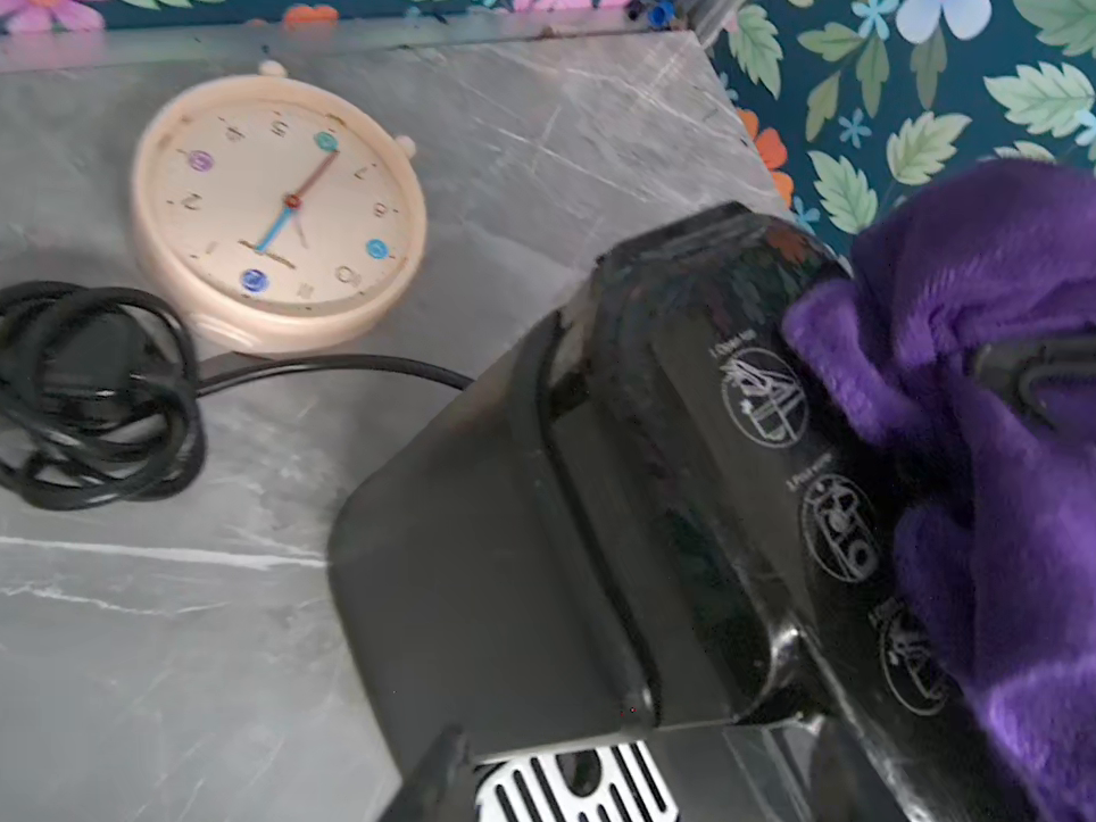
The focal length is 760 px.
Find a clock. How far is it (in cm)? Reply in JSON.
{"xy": [280, 212], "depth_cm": 35.4}
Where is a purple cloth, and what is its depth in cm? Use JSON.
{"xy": [1038, 586], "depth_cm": 15.2}
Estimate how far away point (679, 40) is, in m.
0.620
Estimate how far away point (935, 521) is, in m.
0.177
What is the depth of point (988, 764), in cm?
17.1
